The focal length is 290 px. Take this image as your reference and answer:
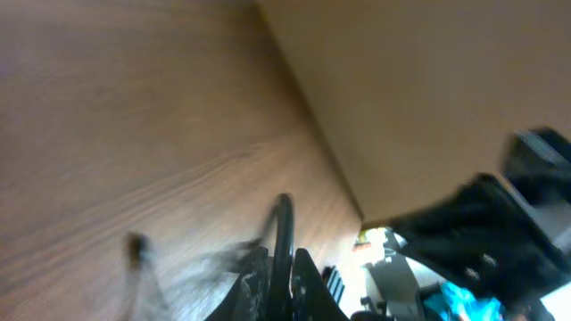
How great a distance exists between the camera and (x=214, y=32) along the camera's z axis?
65.0 cm

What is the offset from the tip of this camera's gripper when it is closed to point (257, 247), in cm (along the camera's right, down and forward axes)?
(-5.0, 12.0, 42.1)

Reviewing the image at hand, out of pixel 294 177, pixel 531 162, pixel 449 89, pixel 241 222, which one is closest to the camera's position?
pixel 531 162

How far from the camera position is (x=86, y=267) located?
0.983 feet

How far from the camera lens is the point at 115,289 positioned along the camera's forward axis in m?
0.313

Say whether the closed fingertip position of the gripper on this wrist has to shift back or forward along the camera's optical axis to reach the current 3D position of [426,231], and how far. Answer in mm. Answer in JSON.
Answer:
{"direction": "forward", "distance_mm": 139}

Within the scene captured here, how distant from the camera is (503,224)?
213 millimetres

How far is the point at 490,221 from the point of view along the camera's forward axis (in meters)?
0.221

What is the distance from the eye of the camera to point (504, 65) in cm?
69.6

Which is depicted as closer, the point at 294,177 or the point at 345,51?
the point at 294,177

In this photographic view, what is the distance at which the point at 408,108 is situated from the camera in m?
0.820

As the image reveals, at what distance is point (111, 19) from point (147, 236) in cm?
33.3

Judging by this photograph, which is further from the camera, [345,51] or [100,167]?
[345,51]

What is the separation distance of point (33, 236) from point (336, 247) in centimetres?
62.6

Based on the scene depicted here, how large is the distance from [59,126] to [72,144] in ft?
0.082

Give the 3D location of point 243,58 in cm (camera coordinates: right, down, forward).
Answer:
(-10.6, -25.2, 71.1)

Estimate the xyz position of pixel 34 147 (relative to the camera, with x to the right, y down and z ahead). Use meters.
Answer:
(-0.264, -0.014, 0.300)

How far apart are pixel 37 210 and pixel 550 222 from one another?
1.438ft

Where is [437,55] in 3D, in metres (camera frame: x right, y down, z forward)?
(0.396, -0.275, 0.751)

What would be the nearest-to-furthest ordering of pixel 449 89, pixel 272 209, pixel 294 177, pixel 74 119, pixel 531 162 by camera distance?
pixel 531 162
pixel 74 119
pixel 272 209
pixel 294 177
pixel 449 89

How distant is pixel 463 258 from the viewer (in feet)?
0.710

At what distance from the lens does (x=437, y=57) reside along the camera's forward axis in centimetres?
75.2

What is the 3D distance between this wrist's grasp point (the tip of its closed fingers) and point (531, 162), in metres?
0.200

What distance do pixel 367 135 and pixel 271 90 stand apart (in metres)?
0.331

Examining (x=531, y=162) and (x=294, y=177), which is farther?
(x=294, y=177)

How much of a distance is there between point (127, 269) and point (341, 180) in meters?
0.706

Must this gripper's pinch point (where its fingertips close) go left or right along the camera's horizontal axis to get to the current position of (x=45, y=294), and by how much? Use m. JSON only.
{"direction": "left", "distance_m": 0.222}
